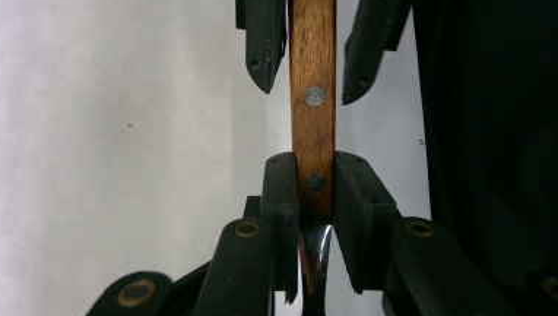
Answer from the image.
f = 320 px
the surface at [555, 173] z distance from camera - 16.4 cm
Euclidean the surface at [425, 280]–the surface at [21, 193] - 17.9 cm
the surface at [88, 261] range from camera - 14.9 cm
closest between the surface at [320, 51] and the surface at [21, 193] - the surface at [320, 51]
farther from viewpoint the surface at [425, 280] vs the surface at [104, 196] - the surface at [104, 196]
range the surface at [88, 261] to the surface at [523, 22] - 27.0 cm
3D dist the surface at [104, 196] to the surface at [320, 51] - 12.6 cm
the surface at [523, 22] distance from lens - 18.3 cm
